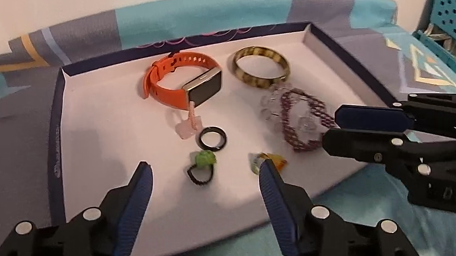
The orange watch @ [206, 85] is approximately 0.07m in width.
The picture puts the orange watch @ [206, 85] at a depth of 0.21m.
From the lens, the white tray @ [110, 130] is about 0.19m away.
